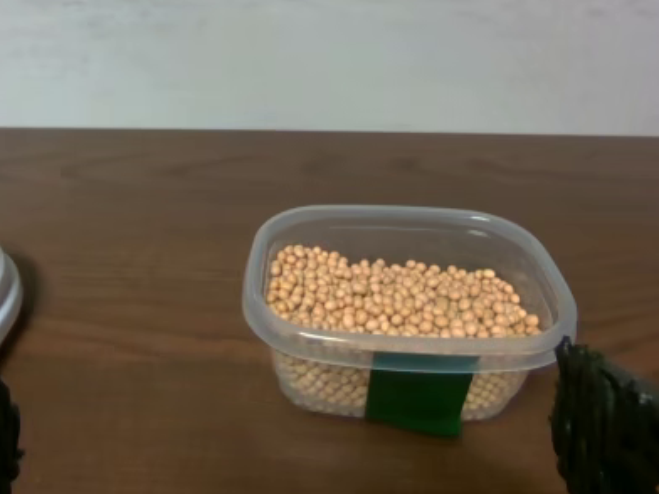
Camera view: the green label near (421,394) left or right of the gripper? right
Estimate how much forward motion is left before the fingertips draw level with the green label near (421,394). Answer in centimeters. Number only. 13.0
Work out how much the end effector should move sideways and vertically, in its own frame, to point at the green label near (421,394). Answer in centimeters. 7.1 right, 11.3 down
